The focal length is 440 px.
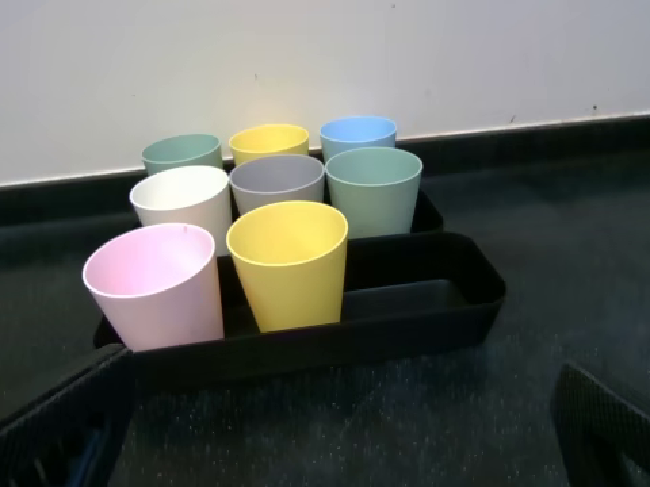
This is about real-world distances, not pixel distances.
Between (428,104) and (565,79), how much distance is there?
0.157 m

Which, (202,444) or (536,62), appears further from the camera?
(536,62)

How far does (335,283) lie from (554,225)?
26.8cm

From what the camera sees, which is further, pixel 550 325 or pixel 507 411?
pixel 550 325

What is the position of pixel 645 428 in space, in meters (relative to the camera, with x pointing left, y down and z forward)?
(-0.052, 0.030, 0.071)

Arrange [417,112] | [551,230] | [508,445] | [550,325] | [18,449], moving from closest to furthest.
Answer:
[18,449] < [508,445] < [550,325] < [551,230] < [417,112]

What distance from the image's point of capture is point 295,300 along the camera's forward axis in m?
0.264

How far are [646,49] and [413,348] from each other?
0.459m

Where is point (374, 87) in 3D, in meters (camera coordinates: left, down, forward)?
(-0.054, -0.171, 0.480)

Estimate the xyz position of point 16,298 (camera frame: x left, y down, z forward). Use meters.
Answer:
(0.269, 0.048, 0.378)

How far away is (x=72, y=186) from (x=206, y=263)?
12.90 inches

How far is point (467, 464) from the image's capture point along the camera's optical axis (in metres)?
0.230

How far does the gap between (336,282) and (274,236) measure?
0.200 feet

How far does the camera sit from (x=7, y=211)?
489 millimetres

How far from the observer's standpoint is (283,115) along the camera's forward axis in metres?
0.488

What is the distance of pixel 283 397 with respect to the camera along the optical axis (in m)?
0.274

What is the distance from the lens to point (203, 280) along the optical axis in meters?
0.251

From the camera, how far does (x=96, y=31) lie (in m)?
0.428

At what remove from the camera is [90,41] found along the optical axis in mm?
432

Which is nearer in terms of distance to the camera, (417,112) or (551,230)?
(551,230)

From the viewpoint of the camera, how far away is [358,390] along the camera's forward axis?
0.904 feet

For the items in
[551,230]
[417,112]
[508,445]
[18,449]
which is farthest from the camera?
[417,112]

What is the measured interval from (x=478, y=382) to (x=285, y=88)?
352 millimetres
